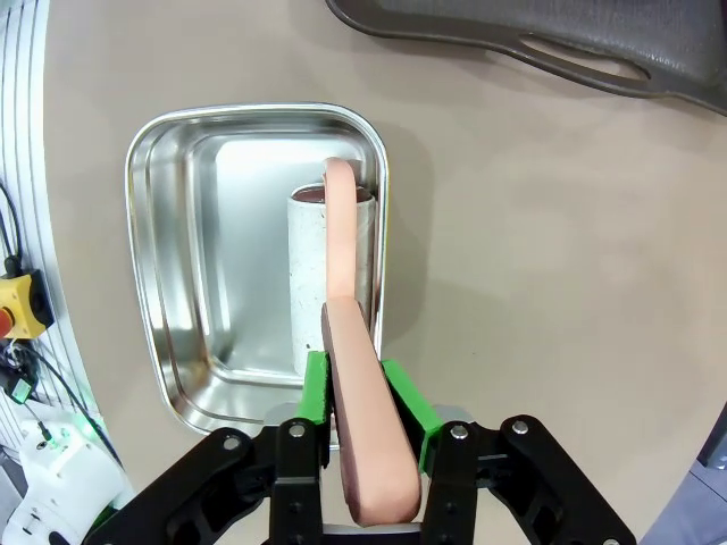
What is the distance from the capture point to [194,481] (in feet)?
0.272

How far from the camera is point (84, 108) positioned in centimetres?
21.3

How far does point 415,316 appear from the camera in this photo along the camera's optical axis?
25.4 cm

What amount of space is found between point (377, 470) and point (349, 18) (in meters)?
0.186

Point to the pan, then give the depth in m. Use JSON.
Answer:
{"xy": [169, 250], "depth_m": 0.218}

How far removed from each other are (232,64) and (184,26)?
0.043 m

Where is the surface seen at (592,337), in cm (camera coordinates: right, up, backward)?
(15.8, -4.0, -25.4)

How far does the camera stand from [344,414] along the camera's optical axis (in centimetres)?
11.3

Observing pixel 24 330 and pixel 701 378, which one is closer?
pixel 701 378

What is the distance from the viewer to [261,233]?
23.9 centimetres

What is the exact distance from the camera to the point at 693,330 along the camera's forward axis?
0.817 ft

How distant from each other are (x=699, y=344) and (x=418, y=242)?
0.251 metres

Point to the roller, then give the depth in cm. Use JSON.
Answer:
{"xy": [306, 273], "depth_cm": 19.8}

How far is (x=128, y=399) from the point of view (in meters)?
0.293

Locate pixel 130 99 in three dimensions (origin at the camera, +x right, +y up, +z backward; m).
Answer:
(-0.147, 0.113, -0.212)

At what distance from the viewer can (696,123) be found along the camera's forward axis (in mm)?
196

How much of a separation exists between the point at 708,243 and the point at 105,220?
426 millimetres

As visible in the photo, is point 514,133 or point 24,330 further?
point 24,330

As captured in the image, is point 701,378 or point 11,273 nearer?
point 701,378
